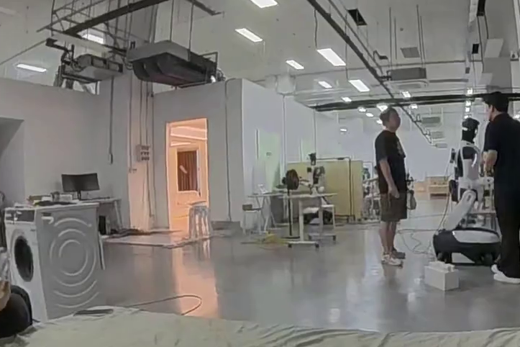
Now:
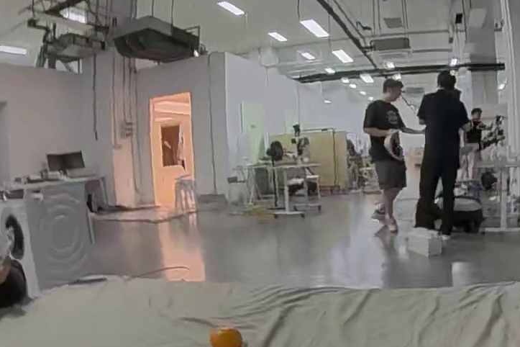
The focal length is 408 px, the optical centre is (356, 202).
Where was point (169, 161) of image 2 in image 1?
[184, 186]
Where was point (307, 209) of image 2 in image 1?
[322, 239]
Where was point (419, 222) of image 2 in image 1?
[436, 254]
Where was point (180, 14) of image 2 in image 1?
[197, 39]
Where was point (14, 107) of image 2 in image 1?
[30, 125]
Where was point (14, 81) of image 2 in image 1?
[31, 99]
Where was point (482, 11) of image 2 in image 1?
[498, 42]
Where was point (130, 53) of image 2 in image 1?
[147, 77]
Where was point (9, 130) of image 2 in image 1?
[25, 148]
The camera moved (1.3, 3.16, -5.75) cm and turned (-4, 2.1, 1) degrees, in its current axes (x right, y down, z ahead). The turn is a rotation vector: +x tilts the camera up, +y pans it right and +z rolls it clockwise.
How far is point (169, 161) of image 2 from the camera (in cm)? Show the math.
Same point in image 1: (184, 186)
Lens distortion: too large to triangulate
Depth by eye ≈ 765.5 cm
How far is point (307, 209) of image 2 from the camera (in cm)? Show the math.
Same point in image 1: (322, 239)
Lens distortion: small
Corrected for the turn = (322, 239) rotated by (4, -2.1, -1) degrees = (307, 211)
Parallax in y = 211 - 209 = 2 px, too small to triangulate
Depth by eye ≈ 641.0 cm
